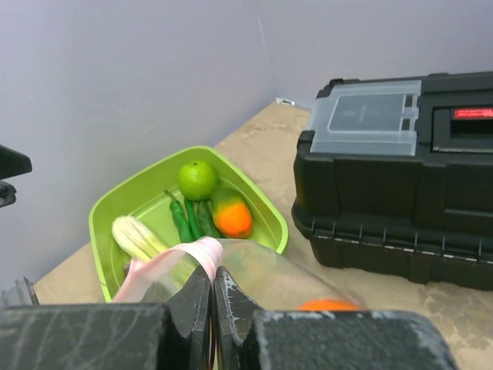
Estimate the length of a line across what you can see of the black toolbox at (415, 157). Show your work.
True size: about 25.6 cm
Edge pixels: (415, 77), (415, 281)
Apparent size = 281 - 77 = 204 px
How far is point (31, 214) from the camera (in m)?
0.642
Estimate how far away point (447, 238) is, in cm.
34.2
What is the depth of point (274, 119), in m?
0.827
